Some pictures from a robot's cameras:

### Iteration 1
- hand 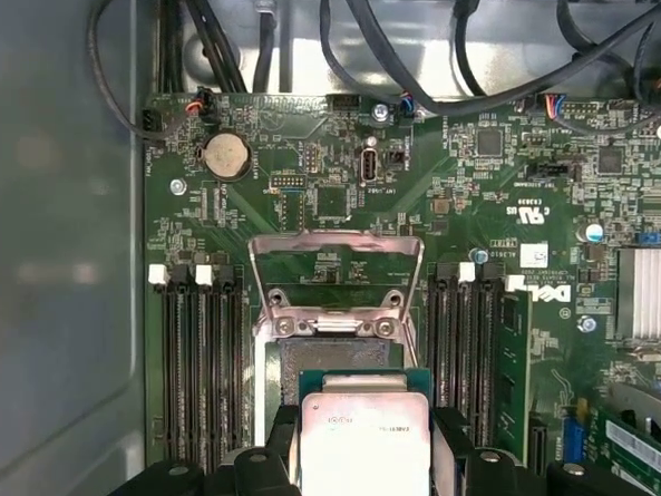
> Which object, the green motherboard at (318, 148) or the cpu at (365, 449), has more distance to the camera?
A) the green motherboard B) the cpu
A

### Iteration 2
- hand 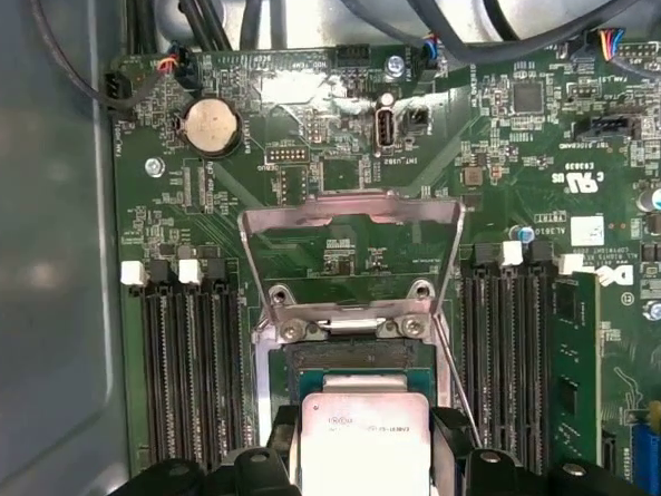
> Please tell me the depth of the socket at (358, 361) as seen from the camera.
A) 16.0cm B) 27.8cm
A
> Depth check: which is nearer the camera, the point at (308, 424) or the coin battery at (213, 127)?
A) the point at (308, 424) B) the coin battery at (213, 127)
A
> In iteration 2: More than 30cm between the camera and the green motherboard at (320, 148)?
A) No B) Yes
A

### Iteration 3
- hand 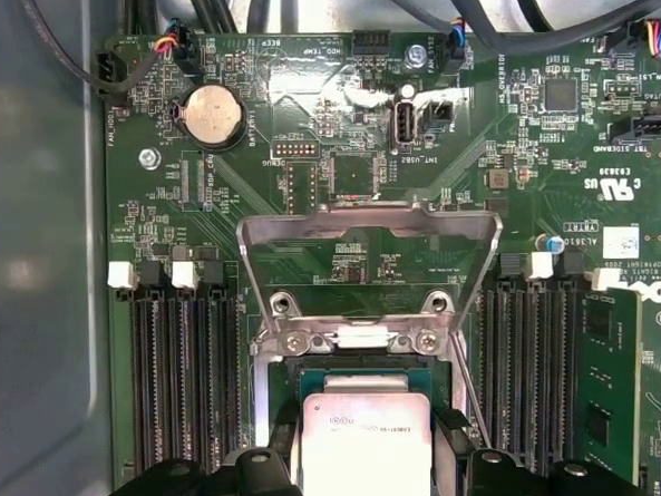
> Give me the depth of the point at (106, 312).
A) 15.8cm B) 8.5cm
A
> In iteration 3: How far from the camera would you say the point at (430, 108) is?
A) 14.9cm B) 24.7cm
A

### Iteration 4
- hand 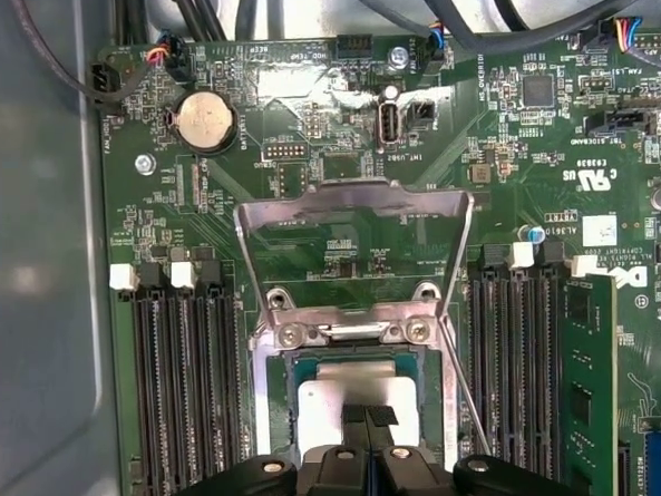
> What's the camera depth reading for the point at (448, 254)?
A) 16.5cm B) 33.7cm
A
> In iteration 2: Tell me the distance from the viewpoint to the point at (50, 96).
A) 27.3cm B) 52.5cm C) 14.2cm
C
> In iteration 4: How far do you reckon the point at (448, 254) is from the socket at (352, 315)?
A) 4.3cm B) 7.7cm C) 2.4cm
A
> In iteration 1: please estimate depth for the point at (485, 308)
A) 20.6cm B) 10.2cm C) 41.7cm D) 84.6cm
A
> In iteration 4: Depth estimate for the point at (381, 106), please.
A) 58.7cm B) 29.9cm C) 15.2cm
C
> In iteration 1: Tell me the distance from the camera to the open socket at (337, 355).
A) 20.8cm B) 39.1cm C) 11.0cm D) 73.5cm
A
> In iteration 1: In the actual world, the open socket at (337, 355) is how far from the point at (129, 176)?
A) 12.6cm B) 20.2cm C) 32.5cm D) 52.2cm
A
